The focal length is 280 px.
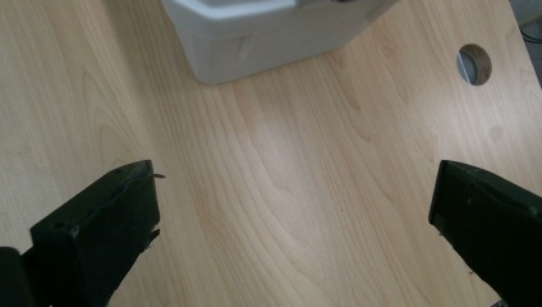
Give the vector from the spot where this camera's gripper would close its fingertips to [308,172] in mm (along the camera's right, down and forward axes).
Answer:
(27, 11, 147)

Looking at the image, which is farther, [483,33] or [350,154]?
[483,33]

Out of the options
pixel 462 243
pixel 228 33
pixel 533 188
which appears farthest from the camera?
pixel 533 188

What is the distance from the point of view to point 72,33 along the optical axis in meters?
0.224

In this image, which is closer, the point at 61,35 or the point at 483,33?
the point at 61,35

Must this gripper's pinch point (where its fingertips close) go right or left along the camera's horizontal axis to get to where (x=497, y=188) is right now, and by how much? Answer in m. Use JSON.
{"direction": "right", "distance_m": 0.047}

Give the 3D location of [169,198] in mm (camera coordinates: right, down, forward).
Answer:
(-84, 38, 230)

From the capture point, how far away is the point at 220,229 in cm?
23.7

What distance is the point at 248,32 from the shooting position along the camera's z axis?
0.133 meters

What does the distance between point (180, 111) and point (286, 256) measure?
0.158 metres

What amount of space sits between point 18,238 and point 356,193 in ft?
0.911

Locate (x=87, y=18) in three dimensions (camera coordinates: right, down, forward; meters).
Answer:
(-0.151, -0.111, 0.228)

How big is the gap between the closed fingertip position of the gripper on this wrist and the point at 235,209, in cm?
14.2

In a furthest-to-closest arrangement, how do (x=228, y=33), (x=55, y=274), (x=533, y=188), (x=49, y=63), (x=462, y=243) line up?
(x=533, y=188) → (x=49, y=63) → (x=228, y=33) → (x=462, y=243) → (x=55, y=274)

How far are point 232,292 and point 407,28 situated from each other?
0.318 metres

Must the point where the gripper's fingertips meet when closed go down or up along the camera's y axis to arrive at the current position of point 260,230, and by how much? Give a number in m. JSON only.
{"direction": "down", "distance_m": 0.062}

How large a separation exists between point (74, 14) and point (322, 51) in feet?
0.697

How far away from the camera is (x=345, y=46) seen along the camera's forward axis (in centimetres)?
28.0

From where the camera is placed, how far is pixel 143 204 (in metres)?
0.079

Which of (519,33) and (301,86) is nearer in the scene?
(301,86)

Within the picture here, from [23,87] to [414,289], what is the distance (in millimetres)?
388

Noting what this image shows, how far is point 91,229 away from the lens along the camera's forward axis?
0.193 feet

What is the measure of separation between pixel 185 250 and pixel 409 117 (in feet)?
0.832

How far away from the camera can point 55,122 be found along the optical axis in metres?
0.216

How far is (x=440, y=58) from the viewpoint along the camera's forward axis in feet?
1.004

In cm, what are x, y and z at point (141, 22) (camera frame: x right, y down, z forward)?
(-11.1, -11.2, 23.7)

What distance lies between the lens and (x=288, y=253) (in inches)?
9.80
